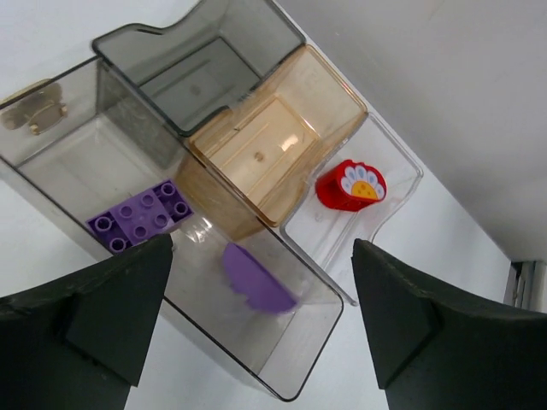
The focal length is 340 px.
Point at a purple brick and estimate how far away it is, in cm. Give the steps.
Pixel: (156, 209)
Edges: (100, 238), (183, 197)
Span in pixels = √((183 − 100)² + (238 − 197)²) = 93 px
Actual span ≈ 6.1 cm
Depth = focal length × actual span / span in pixels = 340 × 6.1 / 93 = 22.3 cm
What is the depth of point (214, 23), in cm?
31.2
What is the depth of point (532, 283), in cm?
48.0
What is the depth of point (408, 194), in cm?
38.4
